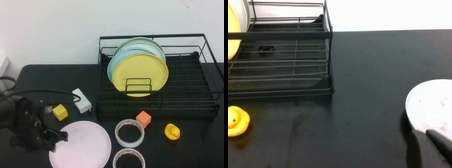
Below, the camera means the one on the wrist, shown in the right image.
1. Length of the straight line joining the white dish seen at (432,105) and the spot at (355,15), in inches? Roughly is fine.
16 in.
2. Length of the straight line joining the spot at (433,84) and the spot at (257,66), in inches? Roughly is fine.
15 in.
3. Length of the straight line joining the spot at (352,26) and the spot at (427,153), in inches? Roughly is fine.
26 in.
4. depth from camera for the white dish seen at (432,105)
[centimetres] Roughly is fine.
42 cm.
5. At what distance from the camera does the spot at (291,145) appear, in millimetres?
348 mm.
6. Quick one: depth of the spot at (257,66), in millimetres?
494 mm.
